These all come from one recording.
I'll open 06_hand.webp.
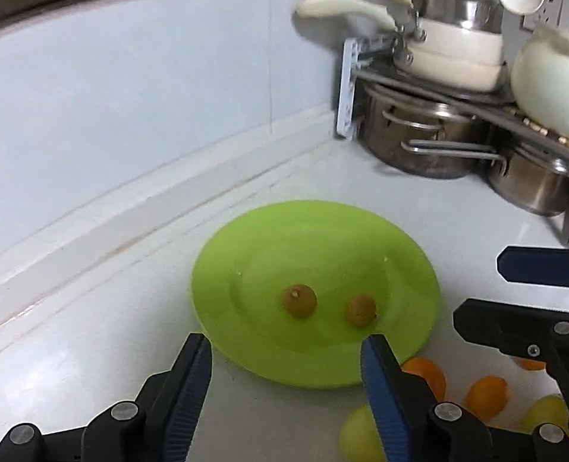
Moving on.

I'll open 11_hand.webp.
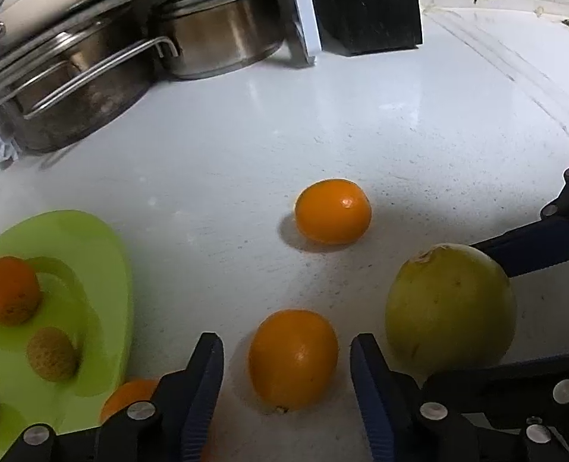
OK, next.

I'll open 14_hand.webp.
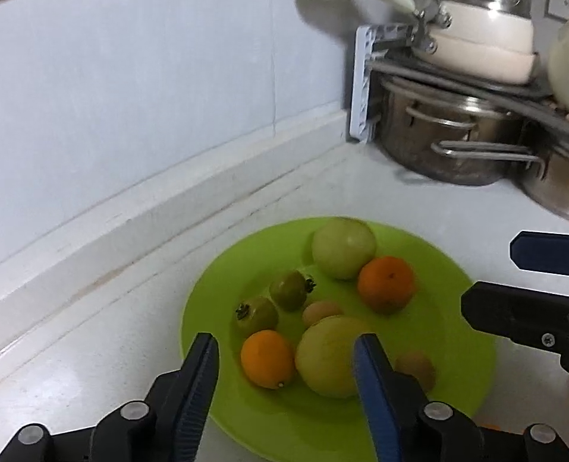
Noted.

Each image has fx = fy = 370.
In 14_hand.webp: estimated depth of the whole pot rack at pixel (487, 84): 335 millimetres
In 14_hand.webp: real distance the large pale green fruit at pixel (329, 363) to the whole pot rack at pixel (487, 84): 342 millimetres
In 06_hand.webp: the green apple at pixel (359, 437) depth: 187 millimetres
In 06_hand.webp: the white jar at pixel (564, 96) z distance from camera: 302 millimetres
